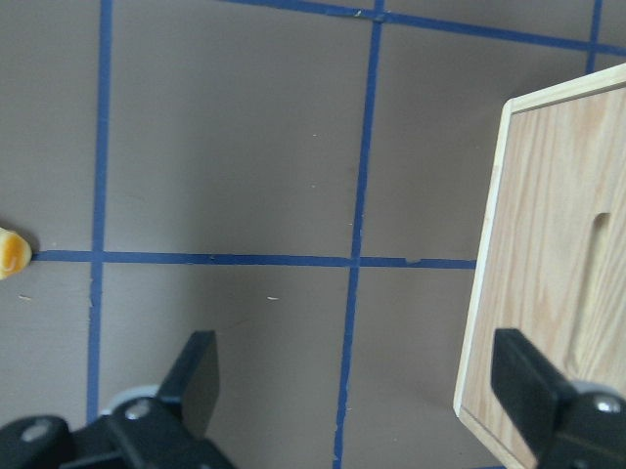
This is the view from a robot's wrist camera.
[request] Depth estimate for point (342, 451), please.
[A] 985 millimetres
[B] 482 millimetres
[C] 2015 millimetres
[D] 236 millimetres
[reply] [B]
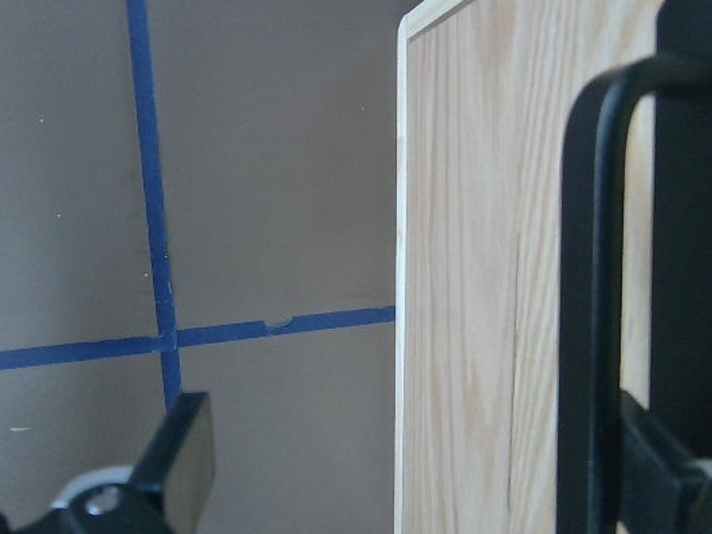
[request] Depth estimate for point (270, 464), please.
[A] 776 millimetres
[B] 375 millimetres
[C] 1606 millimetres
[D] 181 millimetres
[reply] [B]
